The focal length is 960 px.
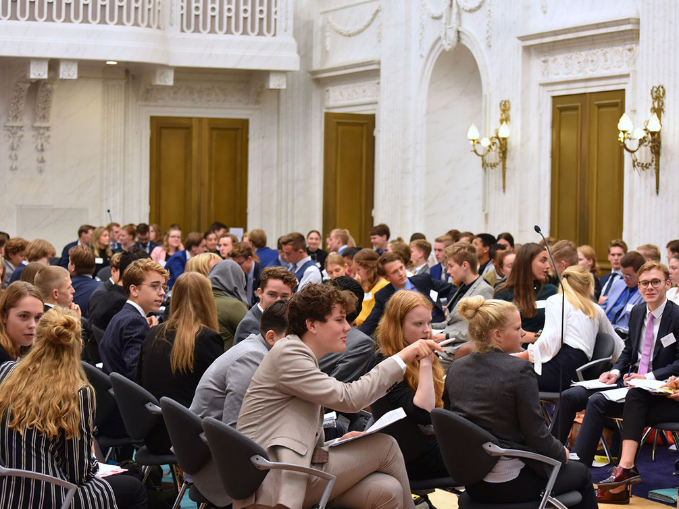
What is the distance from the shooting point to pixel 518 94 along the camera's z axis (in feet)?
39.1

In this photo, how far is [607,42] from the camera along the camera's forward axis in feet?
35.7

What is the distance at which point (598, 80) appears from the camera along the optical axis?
36.4 ft

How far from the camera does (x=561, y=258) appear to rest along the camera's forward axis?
299 inches

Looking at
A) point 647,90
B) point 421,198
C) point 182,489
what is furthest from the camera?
point 421,198

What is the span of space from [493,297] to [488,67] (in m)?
6.15

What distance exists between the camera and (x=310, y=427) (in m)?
3.78

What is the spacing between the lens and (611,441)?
21.9 feet

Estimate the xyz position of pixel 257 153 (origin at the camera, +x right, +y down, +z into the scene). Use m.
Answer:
(-1.40, -1.71, 16.24)

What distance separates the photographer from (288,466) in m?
3.63

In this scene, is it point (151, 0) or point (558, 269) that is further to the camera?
point (151, 0)

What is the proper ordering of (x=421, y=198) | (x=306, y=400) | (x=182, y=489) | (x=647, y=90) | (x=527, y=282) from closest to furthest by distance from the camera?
(x=306, y=400) < (x=182, y=489) < (x=527, y=282) < (x=647, y=90) < (x=421, y=198)

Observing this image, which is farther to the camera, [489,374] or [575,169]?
[575,169]

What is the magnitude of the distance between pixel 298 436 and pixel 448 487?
38.3 inches

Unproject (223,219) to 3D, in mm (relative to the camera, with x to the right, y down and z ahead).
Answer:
(-1969, -590, 16249)

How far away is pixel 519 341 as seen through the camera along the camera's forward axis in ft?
13.9

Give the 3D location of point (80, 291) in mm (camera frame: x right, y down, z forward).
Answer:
(-2015, 287, 7481)

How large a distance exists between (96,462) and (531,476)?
1.81 m

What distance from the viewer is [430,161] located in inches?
541

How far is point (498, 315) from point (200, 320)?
5.41 feet

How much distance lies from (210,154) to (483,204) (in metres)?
5.49

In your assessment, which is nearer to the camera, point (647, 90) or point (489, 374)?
point (489, 374)

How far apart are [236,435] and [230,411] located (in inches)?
21.1
